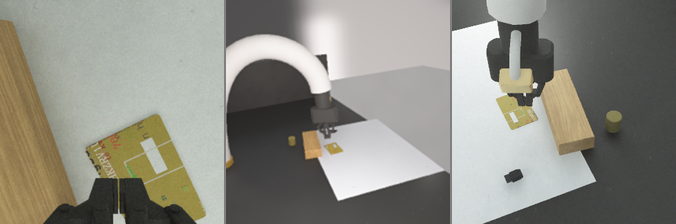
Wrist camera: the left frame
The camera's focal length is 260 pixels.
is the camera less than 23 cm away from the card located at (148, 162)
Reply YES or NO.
YES

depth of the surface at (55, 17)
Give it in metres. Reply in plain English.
The distance from the camera to the surface at (55, 17) is 0.151 m.

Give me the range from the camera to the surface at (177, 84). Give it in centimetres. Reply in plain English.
The depth of the surface at (177, 84) is 16.4 cm.

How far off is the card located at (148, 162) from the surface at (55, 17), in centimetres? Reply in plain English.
The actual distance between the surface at (55, 17) and the card located at (148, 162) is close to 10.8 cm.

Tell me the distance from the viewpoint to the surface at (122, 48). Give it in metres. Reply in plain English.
The depth of the surface at (122, 48) is 0.157 m.

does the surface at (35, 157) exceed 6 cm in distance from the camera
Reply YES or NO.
YES

